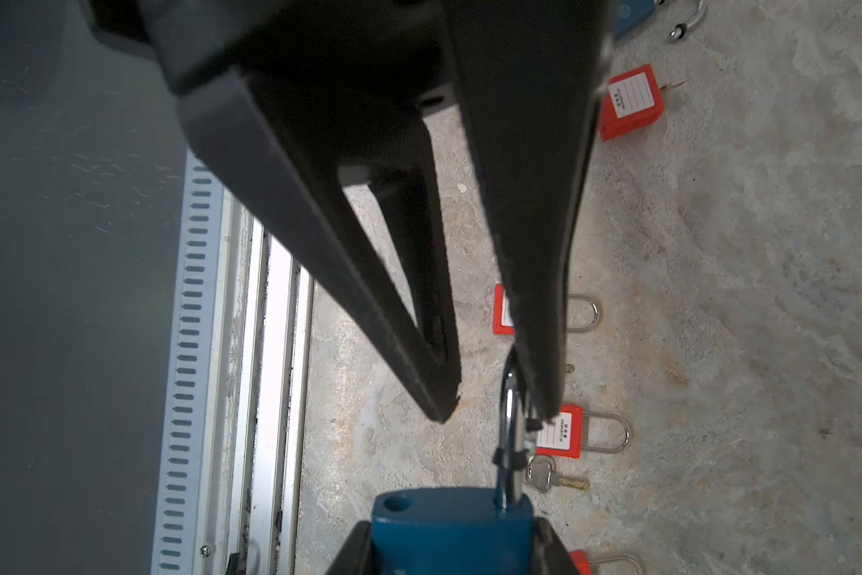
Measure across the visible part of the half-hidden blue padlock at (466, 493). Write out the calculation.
Physical span ~ 3.2 cm
Edge pixels: (389, 493), (522, 493)
Span in pixels = 522 - 389 = 133 px
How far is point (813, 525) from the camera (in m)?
0.301
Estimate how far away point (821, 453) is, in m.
0.302
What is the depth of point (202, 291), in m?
0.349
